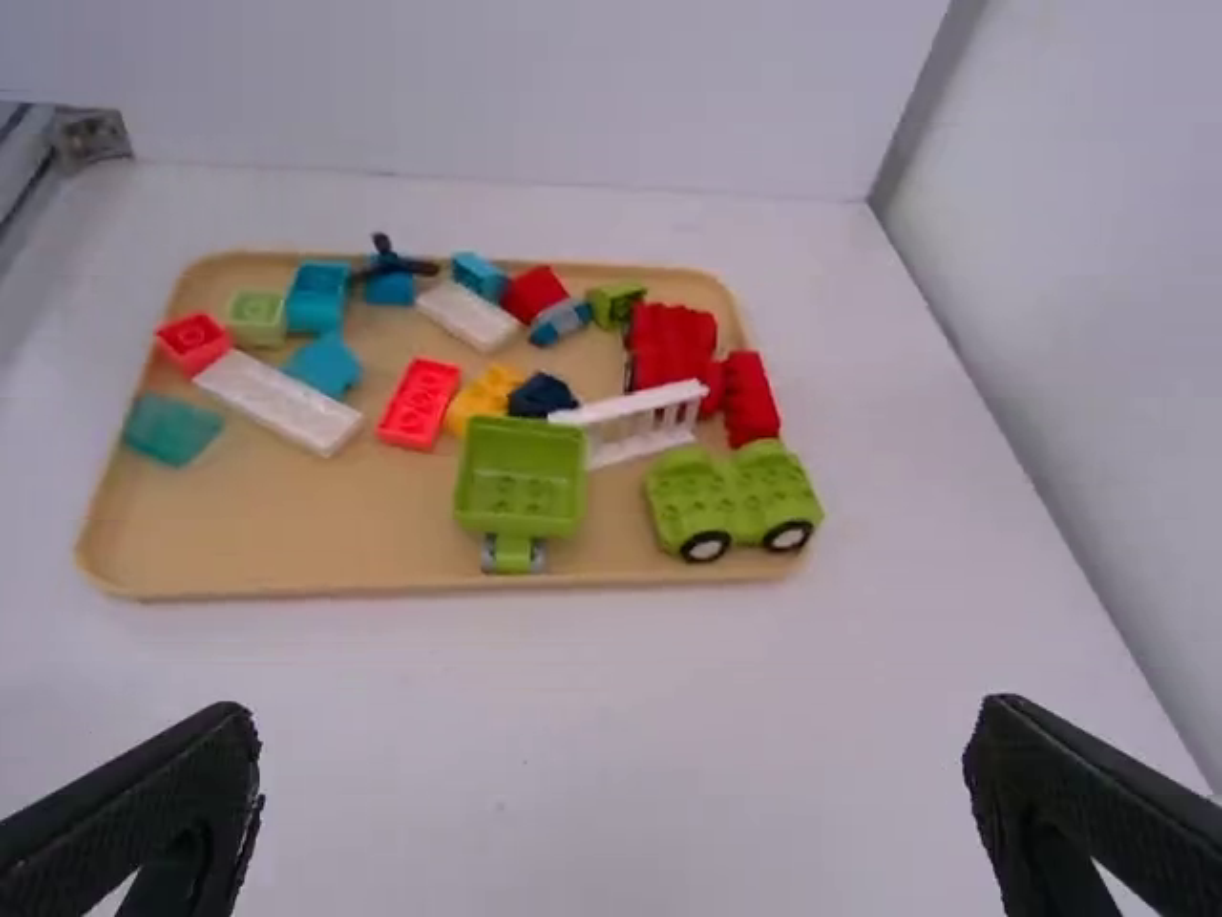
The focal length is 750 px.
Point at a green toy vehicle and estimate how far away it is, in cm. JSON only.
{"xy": [753, 495], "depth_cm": 41.4}
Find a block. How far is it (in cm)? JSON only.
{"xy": [193, 342], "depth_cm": 43.4}
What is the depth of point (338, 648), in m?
0.357
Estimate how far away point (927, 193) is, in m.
0.648
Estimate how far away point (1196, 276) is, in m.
0.409
